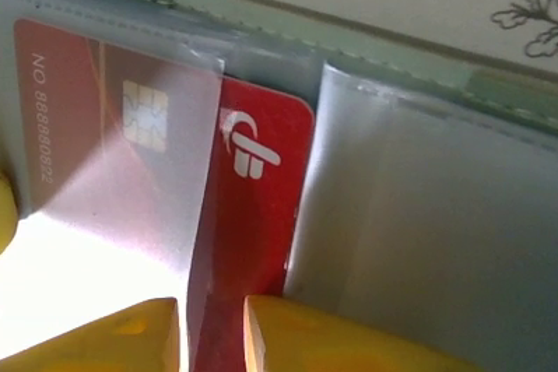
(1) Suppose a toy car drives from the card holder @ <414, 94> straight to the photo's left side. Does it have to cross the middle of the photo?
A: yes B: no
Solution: A
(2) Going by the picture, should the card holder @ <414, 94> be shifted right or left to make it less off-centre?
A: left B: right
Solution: A
